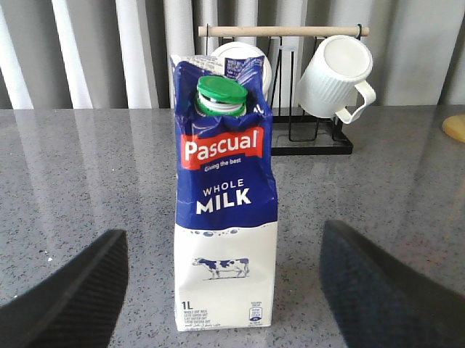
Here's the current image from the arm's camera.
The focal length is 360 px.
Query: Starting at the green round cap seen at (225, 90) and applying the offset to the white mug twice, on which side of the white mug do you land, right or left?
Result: right
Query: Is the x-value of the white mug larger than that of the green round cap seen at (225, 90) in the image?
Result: yes
